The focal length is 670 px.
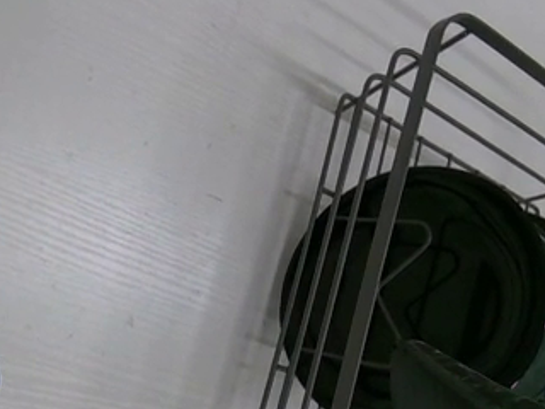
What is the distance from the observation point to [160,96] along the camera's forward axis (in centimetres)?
37.4

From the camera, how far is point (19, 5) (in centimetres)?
33.2

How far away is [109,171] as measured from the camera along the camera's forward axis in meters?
0.353

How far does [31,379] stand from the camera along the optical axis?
1.050ft

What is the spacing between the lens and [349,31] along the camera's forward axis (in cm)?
45.8

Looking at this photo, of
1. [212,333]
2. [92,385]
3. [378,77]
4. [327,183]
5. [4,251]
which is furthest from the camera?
[327,183]

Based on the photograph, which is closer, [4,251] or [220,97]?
[4,251]

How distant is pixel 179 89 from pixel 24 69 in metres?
0.087

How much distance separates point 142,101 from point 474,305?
8.13 inches

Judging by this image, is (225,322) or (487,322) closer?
(487,322)

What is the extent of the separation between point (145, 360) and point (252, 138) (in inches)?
5.75

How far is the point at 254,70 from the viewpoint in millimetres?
412

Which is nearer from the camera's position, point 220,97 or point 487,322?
point 487,322

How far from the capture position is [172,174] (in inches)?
14.77

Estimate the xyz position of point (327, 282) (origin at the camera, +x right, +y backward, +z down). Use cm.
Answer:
(3.1, -38.4, 4.5)

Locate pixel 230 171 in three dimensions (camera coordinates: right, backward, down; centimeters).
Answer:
(-2.5, -39.7, -1.9)

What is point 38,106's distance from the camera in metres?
0.334

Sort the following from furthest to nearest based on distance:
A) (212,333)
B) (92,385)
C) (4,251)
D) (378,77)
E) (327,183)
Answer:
1. (327,183)
2. (378,77)
3. (212,333)
4. (92,385)
5. (4,251)

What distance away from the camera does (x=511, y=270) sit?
0.343 m

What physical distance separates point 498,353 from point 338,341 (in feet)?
0.269

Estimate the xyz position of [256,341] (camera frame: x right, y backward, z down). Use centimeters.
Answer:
(-1.0, -40.0, 8.3)

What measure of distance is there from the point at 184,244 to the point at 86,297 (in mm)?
65

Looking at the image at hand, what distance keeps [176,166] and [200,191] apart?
2.0cm
